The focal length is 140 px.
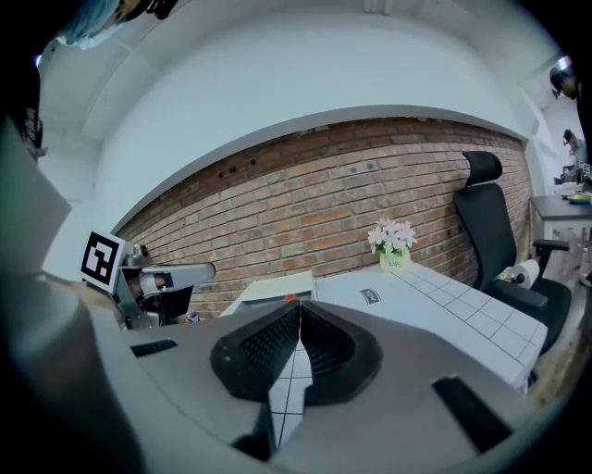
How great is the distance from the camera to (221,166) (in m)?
0.661

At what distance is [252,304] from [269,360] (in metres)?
0.434

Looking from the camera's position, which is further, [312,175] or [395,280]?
[312,175]

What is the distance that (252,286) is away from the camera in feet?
1.632

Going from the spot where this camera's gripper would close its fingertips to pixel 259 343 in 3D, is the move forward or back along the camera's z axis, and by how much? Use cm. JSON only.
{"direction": "back", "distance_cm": 5.2}

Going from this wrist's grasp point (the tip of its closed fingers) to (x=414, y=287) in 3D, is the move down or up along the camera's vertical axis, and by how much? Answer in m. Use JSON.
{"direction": "down", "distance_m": 0.107}

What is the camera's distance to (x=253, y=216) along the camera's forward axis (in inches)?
25.80

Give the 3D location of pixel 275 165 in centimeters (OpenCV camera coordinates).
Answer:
(-11.0, -33.1, 62.5)

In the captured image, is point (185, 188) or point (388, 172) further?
point (185, 188)

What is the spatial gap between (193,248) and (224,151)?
0.574 metres

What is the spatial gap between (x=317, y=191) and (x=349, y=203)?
151 mm

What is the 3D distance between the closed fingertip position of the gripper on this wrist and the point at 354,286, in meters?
0.445

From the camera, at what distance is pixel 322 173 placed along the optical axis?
60.1cm

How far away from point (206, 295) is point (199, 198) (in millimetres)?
587

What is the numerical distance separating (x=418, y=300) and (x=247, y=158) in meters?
0.877

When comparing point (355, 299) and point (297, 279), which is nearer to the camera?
point (355, 299)

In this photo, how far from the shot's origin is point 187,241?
28.56 inches

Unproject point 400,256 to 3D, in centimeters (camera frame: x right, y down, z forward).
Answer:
(37.9, 8.4, 45.1)

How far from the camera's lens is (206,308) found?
0.745 m

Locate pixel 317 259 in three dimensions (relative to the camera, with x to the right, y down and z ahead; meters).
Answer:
(0.090, 0.117, 0.630)

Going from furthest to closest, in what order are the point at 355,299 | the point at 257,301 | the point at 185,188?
the point at 185,188
the point at 257,301
the point at 355,299

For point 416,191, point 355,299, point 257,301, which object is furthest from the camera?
point 416,191

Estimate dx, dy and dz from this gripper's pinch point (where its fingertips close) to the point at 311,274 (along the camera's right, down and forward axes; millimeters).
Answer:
(54, 93, 388)

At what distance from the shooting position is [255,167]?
0.638 m

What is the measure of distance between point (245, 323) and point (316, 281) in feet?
1.920

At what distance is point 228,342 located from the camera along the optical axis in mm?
45

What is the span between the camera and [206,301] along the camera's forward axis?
73.8 centimetres
